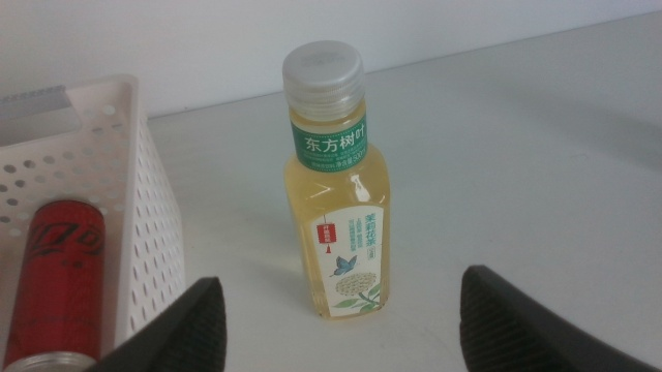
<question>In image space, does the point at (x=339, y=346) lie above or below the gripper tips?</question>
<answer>below</answer>
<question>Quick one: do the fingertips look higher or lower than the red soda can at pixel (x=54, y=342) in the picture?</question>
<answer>higher</answer>
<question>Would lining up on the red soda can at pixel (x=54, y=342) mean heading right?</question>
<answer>no</answer>
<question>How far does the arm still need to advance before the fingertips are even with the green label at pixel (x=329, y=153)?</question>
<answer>about 12 centimeters</answer>
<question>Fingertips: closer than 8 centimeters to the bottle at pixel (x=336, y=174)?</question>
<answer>no</answer>
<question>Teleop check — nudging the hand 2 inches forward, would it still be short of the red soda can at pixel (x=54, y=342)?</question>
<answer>yes</answer>
